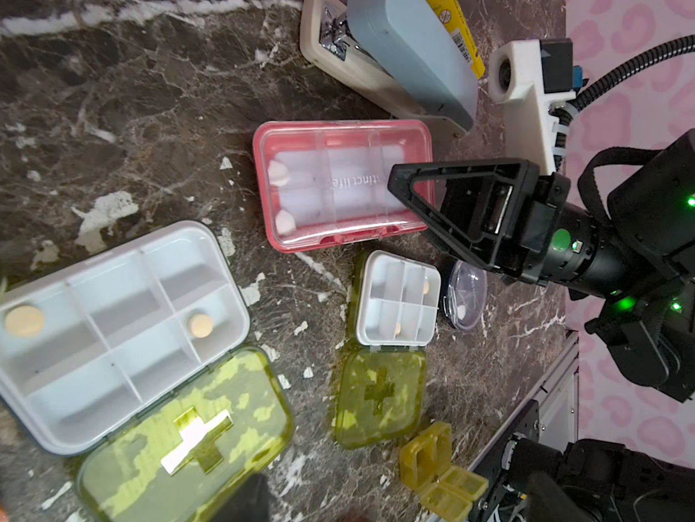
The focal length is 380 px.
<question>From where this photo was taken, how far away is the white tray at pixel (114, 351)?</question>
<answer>Estimated at 15.9 centimetres.</answer>
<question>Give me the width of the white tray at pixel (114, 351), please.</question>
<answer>Best guess: 6.4 centimetres.</answer>
